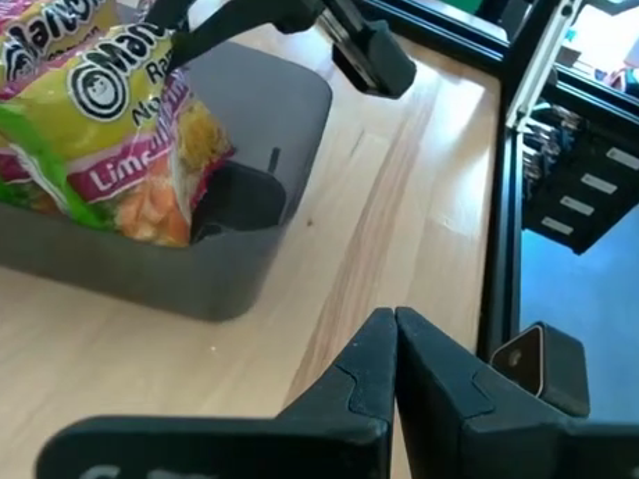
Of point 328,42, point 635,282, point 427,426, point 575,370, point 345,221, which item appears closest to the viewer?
point 427,426

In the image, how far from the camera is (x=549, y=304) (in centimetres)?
150.5

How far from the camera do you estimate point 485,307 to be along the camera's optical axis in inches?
11.81

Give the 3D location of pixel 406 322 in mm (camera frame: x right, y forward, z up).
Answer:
(19, 95, -18)

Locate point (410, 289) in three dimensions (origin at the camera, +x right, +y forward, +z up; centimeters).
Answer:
(5.9, 29.0, -3.3)

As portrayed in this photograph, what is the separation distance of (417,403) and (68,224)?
176 millimetres

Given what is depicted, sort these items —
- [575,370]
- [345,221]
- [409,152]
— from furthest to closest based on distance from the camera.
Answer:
1. [409,152]
2. [345,221]
3. [575,370]

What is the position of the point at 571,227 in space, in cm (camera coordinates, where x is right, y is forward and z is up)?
(36.2, 62.2, 1.8)

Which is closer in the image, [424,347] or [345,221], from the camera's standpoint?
[424,347]

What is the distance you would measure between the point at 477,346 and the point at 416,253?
74 mm

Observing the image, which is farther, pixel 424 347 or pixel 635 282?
pixel 635 282

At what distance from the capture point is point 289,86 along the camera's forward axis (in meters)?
0.256

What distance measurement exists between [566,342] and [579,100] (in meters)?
0.425

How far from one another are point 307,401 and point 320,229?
242mm

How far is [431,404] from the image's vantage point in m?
0.070

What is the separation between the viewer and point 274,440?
0.035 metres

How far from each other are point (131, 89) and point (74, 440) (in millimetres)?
180

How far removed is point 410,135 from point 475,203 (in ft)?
0.291

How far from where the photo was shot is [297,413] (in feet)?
0.195

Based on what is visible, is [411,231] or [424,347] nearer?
[424,347]

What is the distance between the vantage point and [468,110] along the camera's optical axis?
0.470m

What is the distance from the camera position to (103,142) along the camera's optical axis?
0.600 ft

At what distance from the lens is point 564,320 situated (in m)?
1.474
